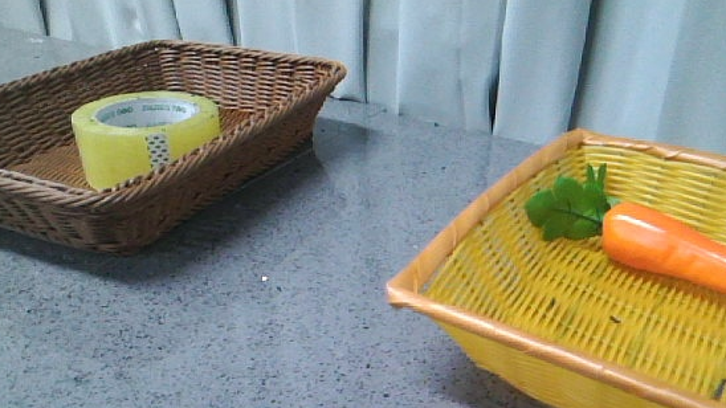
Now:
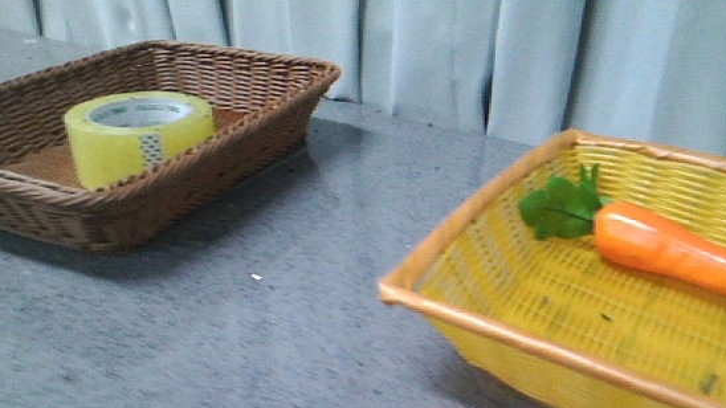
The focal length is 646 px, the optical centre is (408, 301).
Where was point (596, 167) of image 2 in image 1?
[604, 167]
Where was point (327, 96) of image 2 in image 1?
[333, 95]
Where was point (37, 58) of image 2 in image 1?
[44, 58]
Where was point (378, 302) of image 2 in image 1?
[385, 304]
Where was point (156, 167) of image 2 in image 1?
[163, 168]
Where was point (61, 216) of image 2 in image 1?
[69, 217]
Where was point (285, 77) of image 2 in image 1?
[291, 77]
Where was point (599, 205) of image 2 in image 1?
[607, 206]
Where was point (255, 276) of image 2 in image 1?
[261, 277]
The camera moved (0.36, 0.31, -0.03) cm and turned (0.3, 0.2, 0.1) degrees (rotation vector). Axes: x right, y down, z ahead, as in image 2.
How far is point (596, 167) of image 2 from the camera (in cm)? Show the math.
Match in image 1: (604, 167)
Lens distortion: small
Corrected for the turn = (604, 167) rotated by (-0.3, -0.2, -0.1) degrees = (601, 170)
Shift in x = 601 - 596 = 5 px, too small to triangulate
Depth ≈ 49.7 cm
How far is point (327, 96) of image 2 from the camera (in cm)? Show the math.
Match in image 1: (333, 95)
Lens distortion: small
Corrected for the turn = (333, 95) rotated by (-0.3, -0.2, -0.1) degrees = (330, 99)
Shift in x = 330 - 327 = 3 px, too small to triangulate
Depth ≈ 76.6 cm
